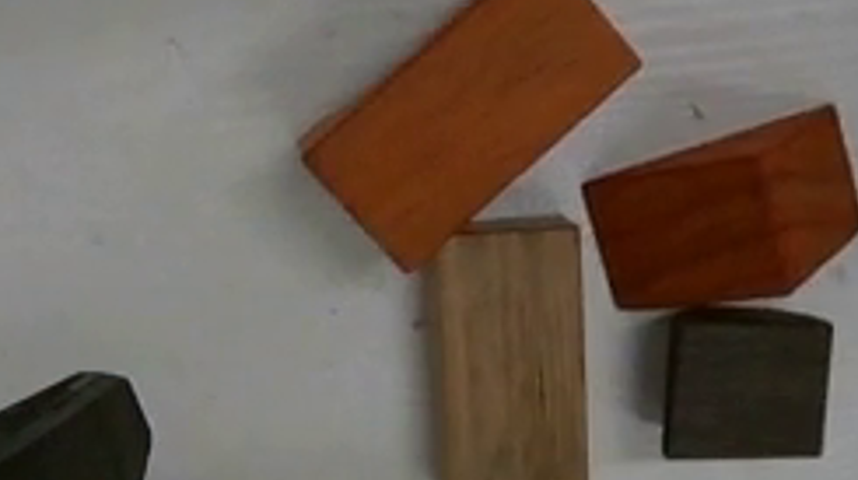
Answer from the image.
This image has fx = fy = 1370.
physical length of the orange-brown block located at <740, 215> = 6 cm
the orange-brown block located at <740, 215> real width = 3 cm
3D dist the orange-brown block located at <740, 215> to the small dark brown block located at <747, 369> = 3 cm
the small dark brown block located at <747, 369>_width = 4 cm
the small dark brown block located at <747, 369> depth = 29 cm
